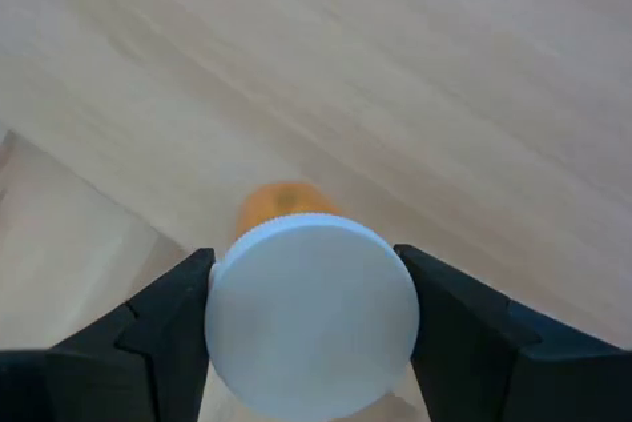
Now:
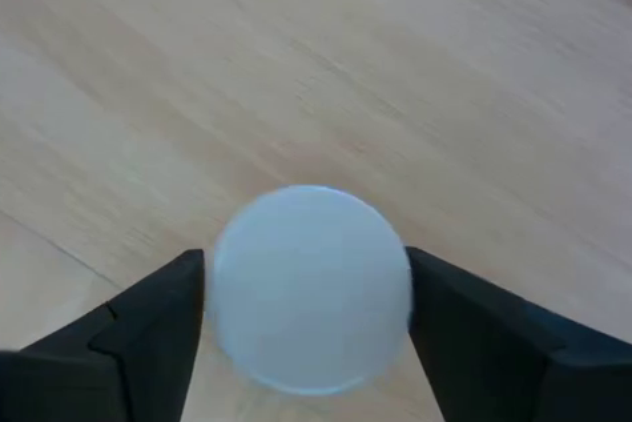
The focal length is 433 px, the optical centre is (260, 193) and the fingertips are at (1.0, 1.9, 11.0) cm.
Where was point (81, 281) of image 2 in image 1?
[121, 225]
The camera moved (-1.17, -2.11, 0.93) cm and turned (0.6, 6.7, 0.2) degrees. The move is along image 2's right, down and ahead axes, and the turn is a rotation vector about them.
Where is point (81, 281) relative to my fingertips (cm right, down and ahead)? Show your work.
Same point in image 1: (121, 225)
Lens distortion: small
Corrected for the turn = (121, 225) rotated by (-0.6, -6.7, -0.2) degrees = (63, 232)
Disparity in y = 232 − 281 = -49 px
Pixels from centre = 232 − 193 = 39 px
Depth = (focal length × move down − pixels from centre × move ahead) / disparity = (433 × (-2.11) − 39 × 0.93) / (-49) = (-913.63 − 36.27) / (-49) = -949.9 / (-49) = 19.4 cm
Right of the camera = (x − centre x) × depth / focal length = (81 − 260) × 19.4 / 433 = -8.0 cm
Down from the camera = (y − centre y) × depth / focal length = (281 − 193) × 19.4 / 433 = 3.9 cm
Offset = (right, down, depth) − fingertips = (-8.0, 3.9, 19.4) − (1.0, 1.9, 11.0) = (-9.0, 2.0, 8.4) cm
Would the fingertips close on that exact spot? no
